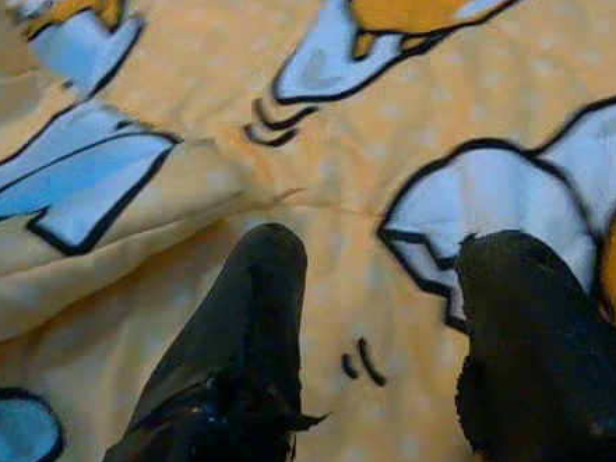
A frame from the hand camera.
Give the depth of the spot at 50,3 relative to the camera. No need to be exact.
19 inches

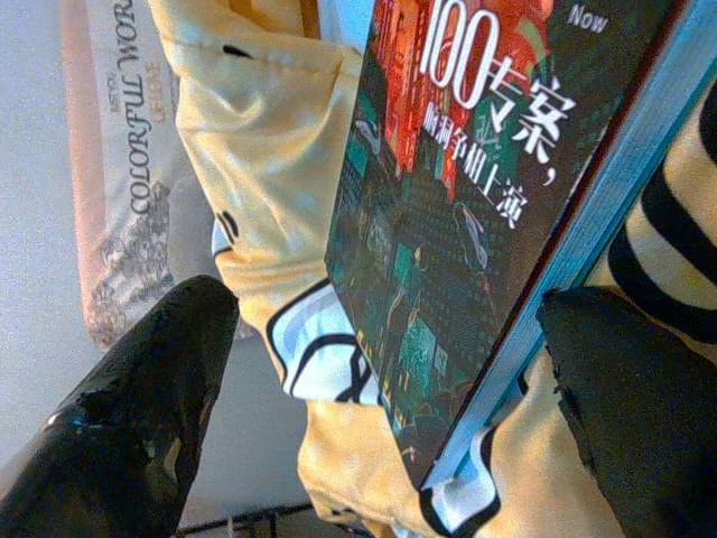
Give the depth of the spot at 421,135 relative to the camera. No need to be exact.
5 inches

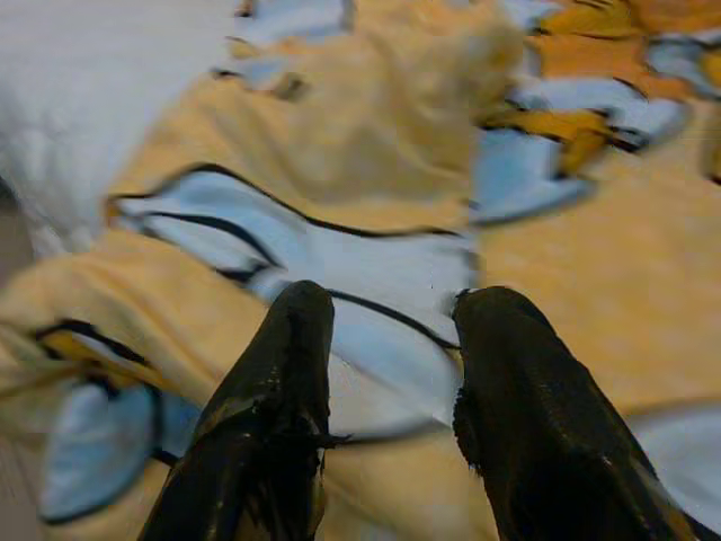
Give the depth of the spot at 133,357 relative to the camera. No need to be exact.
8 inches

